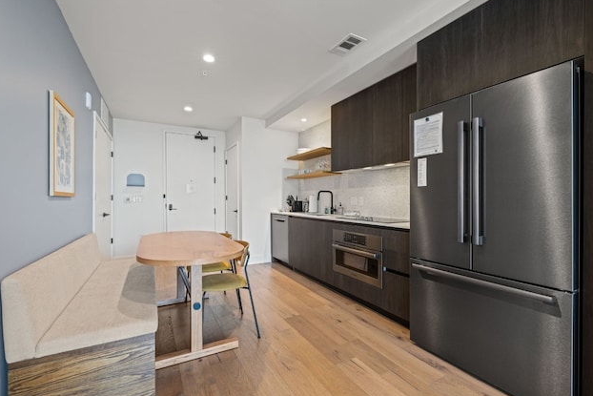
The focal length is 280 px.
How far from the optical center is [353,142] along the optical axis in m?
3.36

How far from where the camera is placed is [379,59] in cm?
254

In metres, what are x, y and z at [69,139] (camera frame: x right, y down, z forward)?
(-1.84, -0.47, 2.23)

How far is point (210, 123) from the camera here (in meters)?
5.33

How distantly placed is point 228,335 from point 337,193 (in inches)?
102

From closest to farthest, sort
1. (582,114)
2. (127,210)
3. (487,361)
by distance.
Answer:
(582,114) → (487,361) → (127,210)

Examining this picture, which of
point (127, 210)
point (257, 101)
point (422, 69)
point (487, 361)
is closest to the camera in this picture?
point (487, 361)

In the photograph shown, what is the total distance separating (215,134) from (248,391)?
16.7ft

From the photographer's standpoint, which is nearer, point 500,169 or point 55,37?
point 500,169

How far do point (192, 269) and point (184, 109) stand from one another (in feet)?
10.9

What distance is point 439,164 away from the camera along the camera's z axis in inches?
76.6

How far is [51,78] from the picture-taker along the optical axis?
1906 mm

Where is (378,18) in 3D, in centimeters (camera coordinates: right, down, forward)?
(66, -144, 222)

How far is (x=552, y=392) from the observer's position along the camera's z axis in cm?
142

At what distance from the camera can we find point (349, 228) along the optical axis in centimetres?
303

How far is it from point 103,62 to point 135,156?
2.52 metres

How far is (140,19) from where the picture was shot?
223 cm

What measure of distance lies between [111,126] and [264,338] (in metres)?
4.52

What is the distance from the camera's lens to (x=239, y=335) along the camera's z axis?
90.8 inches

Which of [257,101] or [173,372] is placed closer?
[173,372]

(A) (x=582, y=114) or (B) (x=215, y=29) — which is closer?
(A) (x=582, y=114)

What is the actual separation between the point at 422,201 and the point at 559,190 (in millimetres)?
773

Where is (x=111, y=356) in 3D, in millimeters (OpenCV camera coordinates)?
(-931, 793, 1387)
